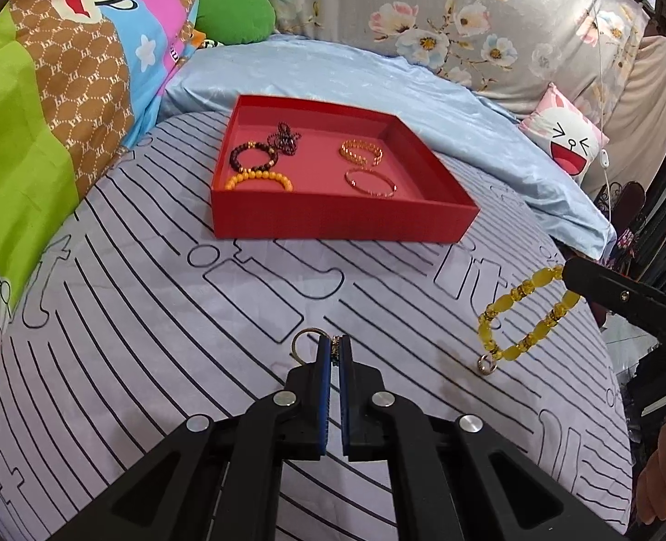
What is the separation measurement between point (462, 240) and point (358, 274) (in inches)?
5.72

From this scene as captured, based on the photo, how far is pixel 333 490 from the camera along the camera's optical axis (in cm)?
12.2

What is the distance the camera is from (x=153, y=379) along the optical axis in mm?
135

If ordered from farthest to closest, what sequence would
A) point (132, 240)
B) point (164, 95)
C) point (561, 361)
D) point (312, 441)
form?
point (164, 95) → point (561, 361) → point (132, 240) → point (312, 441)

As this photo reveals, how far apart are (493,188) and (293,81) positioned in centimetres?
40.4

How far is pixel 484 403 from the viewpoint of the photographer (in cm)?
17.4

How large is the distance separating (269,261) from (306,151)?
0.616ft

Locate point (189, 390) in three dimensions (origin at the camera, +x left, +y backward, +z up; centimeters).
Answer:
(8.4, -13.8, -7.0)

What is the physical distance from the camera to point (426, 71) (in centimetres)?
88.4

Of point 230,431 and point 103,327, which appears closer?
point 230,431

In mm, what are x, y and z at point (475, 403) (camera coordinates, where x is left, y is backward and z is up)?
(-105, -173, -98)

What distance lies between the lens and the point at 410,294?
22.3 centimetres

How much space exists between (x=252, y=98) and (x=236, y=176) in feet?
0.52

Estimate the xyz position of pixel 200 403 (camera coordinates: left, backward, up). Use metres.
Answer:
(0.076, -0.136, -0.076)

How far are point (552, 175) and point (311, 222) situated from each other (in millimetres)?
794

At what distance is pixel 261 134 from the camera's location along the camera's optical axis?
338 millimetres

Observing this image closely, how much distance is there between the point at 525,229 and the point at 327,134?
333 mm

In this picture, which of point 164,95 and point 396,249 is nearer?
point 396,249

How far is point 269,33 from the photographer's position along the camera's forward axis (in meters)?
0.75

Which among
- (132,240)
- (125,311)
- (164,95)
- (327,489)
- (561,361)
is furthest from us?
(164,95)

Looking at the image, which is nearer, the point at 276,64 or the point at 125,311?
the point at 125,311

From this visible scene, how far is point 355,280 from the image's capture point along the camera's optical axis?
218 millimetres

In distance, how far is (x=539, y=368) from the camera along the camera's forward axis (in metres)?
0.20
